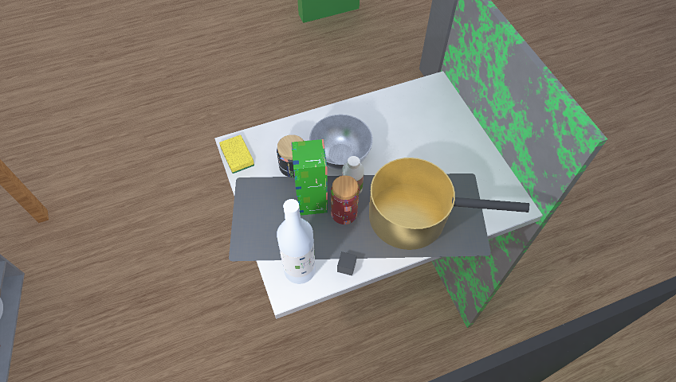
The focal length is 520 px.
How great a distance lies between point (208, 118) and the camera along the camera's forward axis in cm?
267.2

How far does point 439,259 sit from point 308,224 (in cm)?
119.4

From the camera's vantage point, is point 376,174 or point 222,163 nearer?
point 376,174

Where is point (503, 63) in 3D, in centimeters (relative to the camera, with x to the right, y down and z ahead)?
(41.0, -31.7, 129.0)

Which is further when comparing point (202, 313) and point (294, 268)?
point (202, 313)

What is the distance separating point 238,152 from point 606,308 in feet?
3.073

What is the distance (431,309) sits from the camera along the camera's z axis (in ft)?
7.034

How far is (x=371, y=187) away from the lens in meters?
1.240

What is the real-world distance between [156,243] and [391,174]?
4.505ft

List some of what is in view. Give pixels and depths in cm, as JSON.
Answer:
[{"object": "box", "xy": [310, 176], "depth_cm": 118.3}, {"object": "pot", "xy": [418, 203], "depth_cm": 134.7}, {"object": "block", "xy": [347, 263], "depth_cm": 121.8}, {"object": "bottle", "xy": [296, 245], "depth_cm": 106.7}]

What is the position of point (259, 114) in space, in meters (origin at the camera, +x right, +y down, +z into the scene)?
(-0.405, -0.393, 2.689)

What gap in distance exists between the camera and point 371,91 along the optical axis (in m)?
2.783

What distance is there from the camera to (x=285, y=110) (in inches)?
106.61

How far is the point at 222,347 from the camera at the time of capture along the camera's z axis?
80.94 inches

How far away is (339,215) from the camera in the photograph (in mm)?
1276

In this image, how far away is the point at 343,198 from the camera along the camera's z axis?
120.9 centimetres

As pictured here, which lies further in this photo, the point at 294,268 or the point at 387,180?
the point at 387,180

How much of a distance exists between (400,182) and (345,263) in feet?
0.937
